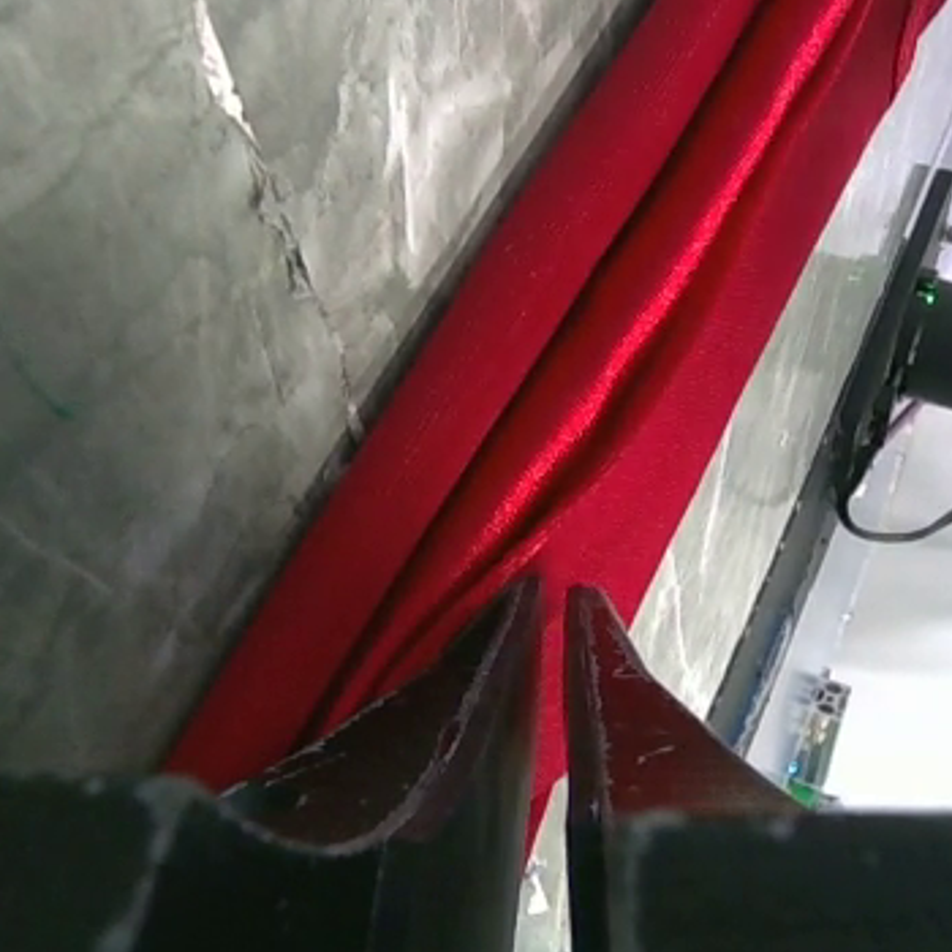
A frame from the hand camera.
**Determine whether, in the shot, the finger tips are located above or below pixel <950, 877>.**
Above.

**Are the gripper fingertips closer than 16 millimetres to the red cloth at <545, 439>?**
No.

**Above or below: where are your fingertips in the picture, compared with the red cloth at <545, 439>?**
Below.

